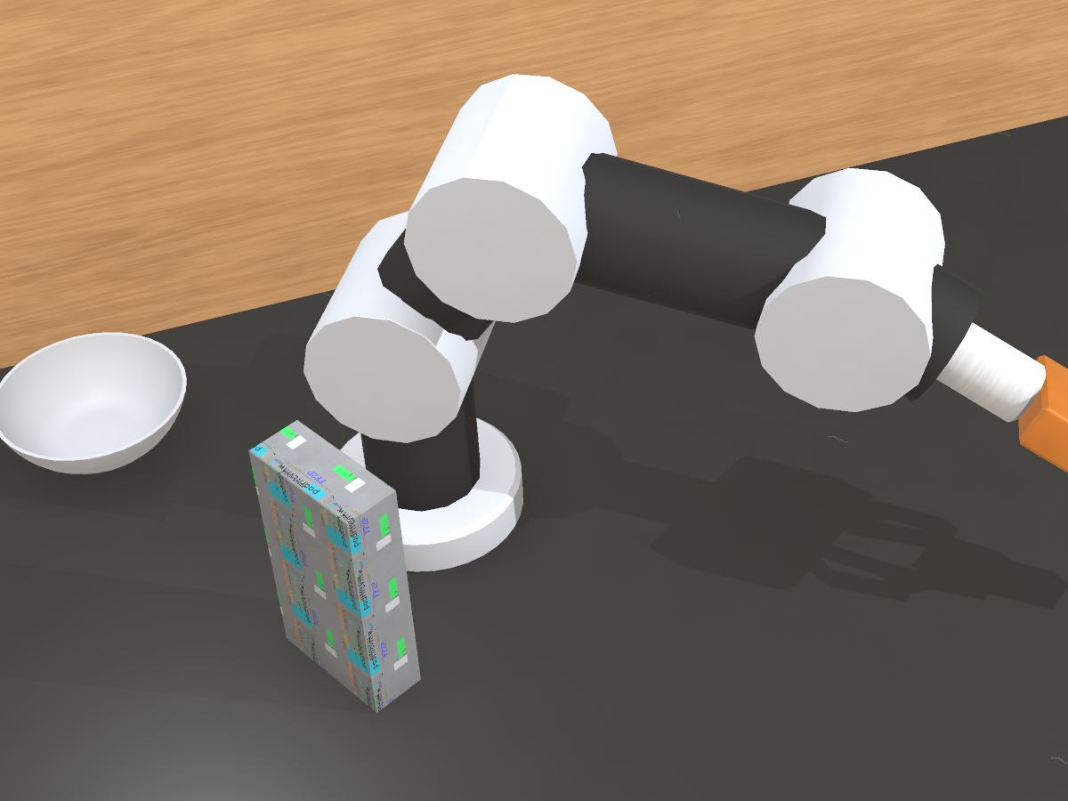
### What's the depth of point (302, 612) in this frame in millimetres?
Around 1192 mm

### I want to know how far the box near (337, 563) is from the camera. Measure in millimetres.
Around 1108 mm

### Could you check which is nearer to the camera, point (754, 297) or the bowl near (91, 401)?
Point (754, 297)

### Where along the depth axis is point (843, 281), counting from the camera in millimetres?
Around 1078 mm

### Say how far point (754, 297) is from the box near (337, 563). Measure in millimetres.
Around 304 mm

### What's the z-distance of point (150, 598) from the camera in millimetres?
Around 1272 mm

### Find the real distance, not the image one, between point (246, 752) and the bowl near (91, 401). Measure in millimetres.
Around 381 mm

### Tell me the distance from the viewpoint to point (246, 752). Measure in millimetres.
Around 1167 mm

